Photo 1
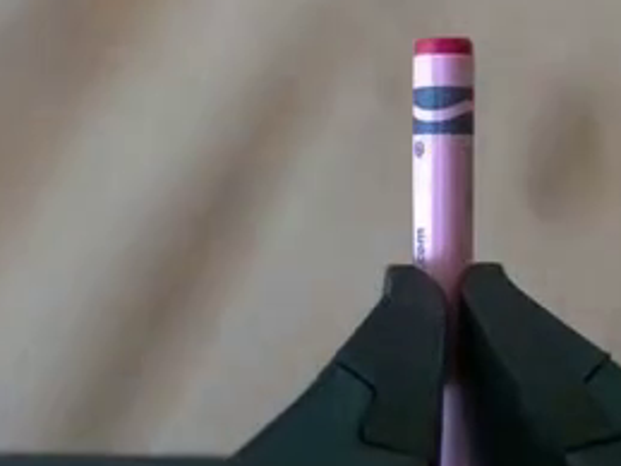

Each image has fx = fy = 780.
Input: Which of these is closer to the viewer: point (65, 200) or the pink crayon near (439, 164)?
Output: pink crayon near (439, 164)
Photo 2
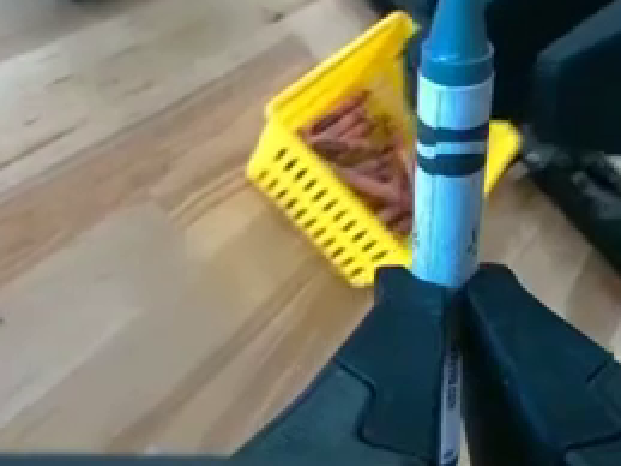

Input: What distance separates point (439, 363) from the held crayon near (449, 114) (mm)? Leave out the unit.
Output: 29
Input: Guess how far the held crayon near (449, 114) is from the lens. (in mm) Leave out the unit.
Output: 87
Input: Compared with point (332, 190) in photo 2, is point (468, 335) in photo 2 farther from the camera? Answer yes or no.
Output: No.
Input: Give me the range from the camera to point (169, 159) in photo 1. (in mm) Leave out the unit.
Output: 192
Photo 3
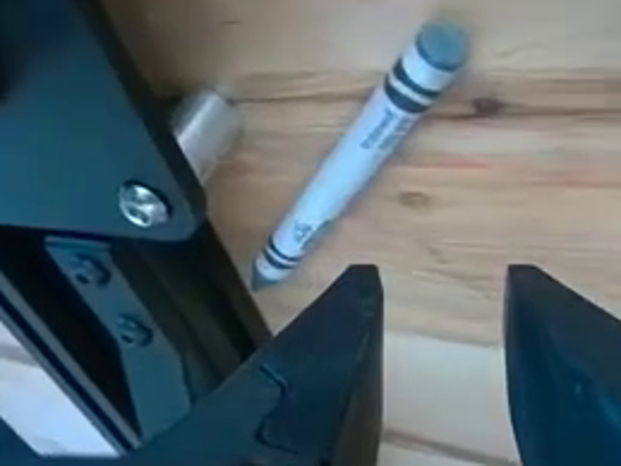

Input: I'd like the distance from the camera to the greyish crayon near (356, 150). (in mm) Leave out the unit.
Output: 136
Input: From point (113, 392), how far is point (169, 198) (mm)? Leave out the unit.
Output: 101
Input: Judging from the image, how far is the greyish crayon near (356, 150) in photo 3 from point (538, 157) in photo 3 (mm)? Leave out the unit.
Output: 31
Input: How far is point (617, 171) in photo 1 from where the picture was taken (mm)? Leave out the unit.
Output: 194
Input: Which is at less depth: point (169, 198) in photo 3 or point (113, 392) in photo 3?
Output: point (169, 198) in photo 3
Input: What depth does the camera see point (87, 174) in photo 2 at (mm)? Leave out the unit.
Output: 375
